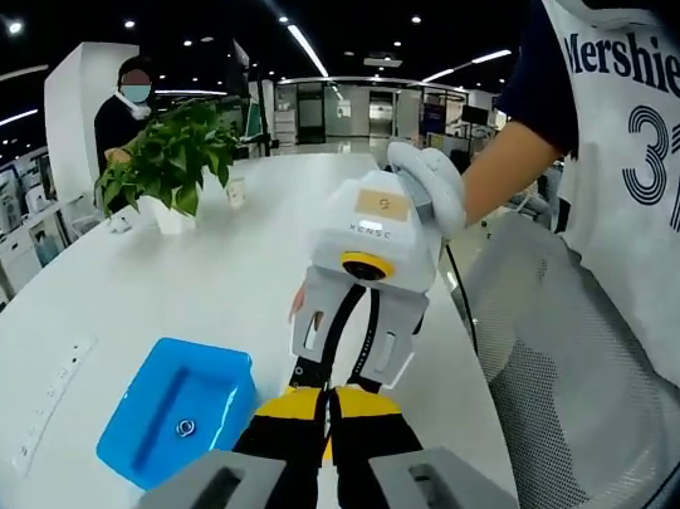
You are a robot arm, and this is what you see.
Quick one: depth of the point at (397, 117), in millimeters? approximately 5655 millimeters
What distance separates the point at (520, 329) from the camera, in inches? approximately 11 inches
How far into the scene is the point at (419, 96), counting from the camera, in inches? approximately 211 inches
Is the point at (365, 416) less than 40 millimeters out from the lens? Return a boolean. false
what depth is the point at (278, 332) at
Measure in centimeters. approximately 33 centimeters
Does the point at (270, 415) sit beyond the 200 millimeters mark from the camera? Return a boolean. false
